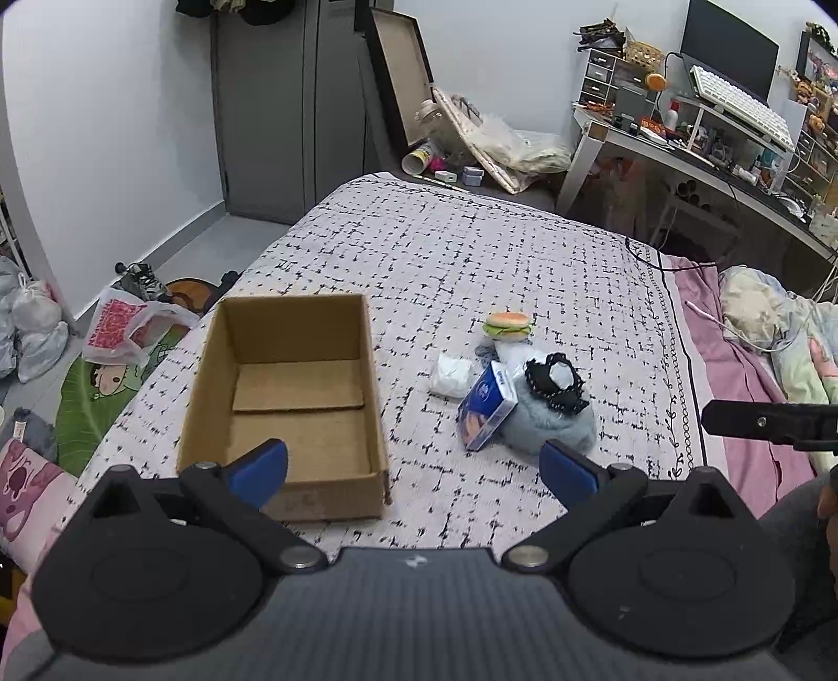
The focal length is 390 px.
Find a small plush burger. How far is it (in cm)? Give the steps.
Position in the image: (502, 325)
Endpoints: (483, 326), (531, 326)
Apparent size = 531 - 483 = 48 px
Actual size ~ 5.6 cm
Distance from the camera = focal length * actual size / apparent size = 390 * 5.6 / 48 = 45.5 cm
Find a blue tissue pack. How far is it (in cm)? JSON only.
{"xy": [493, 398], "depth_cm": 34.0}
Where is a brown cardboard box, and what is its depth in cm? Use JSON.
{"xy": [286, 367], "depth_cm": 42.5}
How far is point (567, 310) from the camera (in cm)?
52.9
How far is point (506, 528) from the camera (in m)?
0.311
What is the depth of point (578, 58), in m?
0.827
